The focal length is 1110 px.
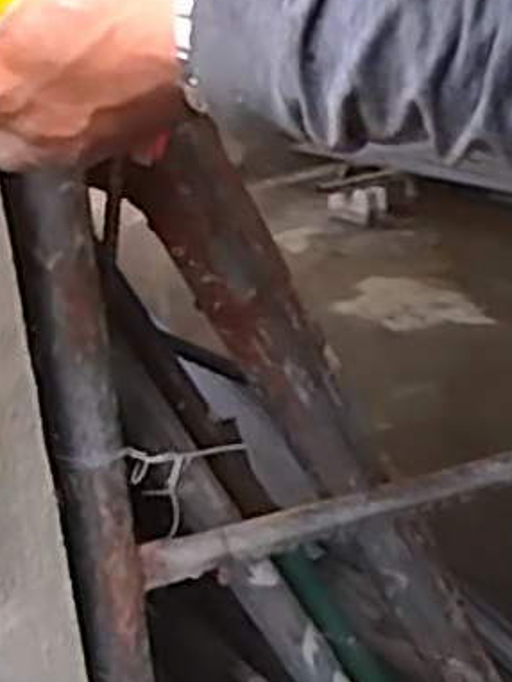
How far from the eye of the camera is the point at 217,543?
744 mm

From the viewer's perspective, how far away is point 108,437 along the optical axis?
2.200 ft

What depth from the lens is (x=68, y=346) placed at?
64.5cm

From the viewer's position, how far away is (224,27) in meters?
0.34

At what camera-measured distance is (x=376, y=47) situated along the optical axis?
311 mm

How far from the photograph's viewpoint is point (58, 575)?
62.1cm

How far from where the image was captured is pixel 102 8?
1.176 ft

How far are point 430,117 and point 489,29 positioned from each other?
0.03 meters

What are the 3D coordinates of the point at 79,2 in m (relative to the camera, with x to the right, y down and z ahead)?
(-0.056, -0.107, 0.361)

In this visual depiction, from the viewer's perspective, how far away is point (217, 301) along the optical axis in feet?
2.57

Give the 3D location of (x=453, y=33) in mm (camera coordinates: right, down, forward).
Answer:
(52, -80, 300)

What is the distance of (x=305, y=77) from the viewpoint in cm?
32.5

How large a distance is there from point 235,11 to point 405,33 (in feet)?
0.18

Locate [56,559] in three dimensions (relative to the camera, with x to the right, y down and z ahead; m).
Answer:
(-0.113, 0.124, 0.618)
